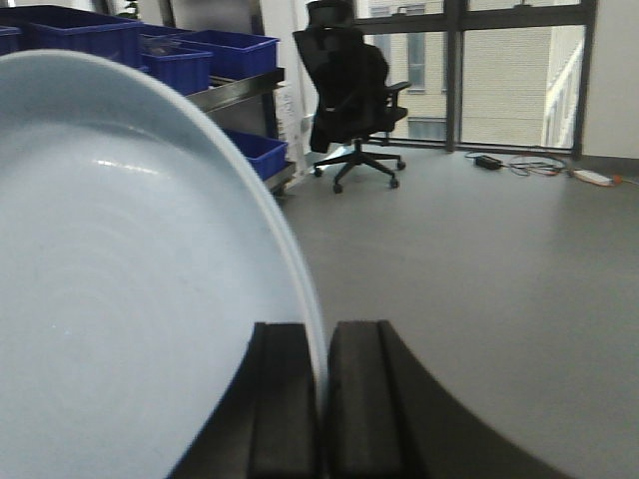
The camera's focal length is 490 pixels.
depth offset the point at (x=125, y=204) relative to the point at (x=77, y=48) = -1.4 meters.
